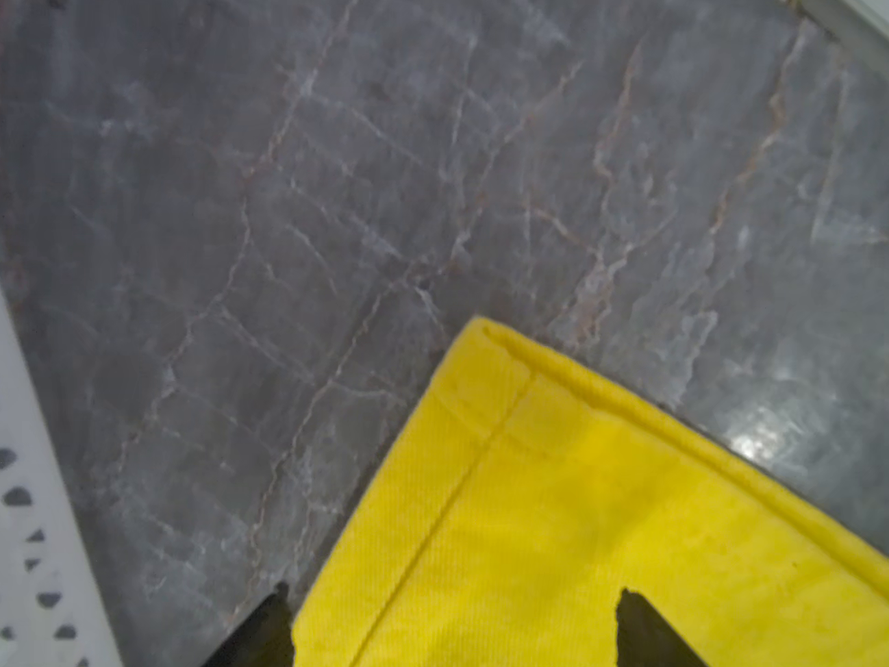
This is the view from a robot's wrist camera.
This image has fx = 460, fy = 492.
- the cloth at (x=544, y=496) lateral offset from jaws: Right 2cm.
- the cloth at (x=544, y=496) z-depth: 10cm.
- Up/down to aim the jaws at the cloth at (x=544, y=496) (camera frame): Up.
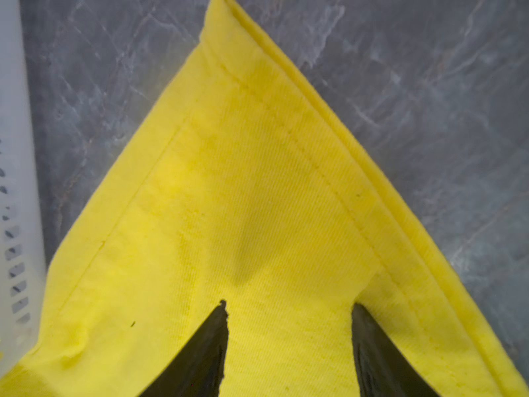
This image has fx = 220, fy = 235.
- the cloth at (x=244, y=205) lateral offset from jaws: Left 2cm.
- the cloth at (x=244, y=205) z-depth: 10cm.
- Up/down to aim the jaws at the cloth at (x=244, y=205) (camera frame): Up.
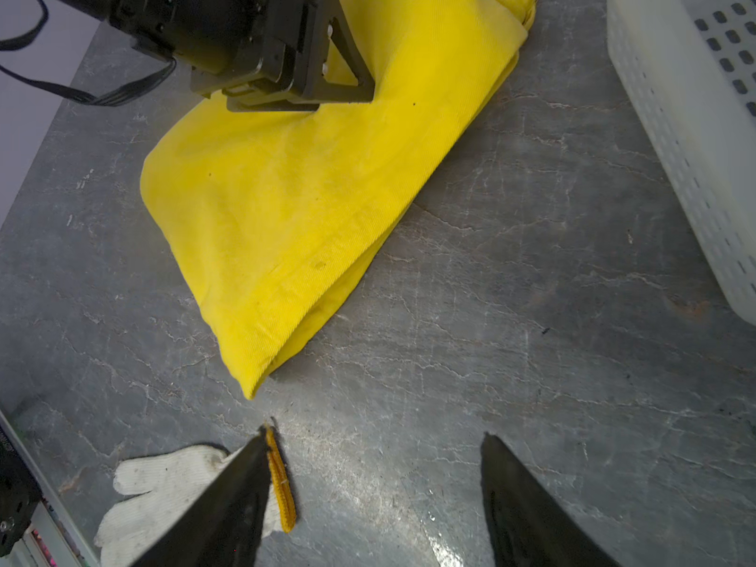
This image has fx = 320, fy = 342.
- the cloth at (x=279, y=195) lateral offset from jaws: Left 8cm.
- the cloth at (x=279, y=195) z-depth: 26cm.
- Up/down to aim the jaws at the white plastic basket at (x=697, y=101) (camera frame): Up.
